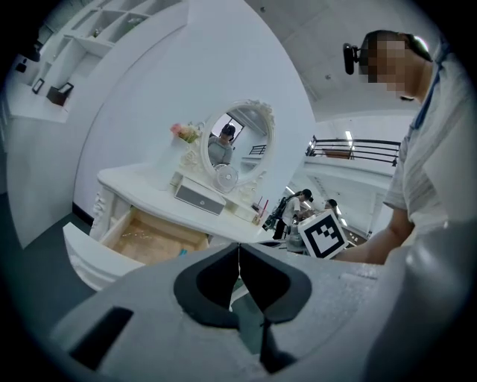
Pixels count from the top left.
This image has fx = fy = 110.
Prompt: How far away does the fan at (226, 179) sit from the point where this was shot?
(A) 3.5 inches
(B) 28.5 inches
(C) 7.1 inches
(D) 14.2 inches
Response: B

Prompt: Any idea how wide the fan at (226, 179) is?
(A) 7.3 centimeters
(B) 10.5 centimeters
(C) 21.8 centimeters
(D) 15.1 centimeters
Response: D

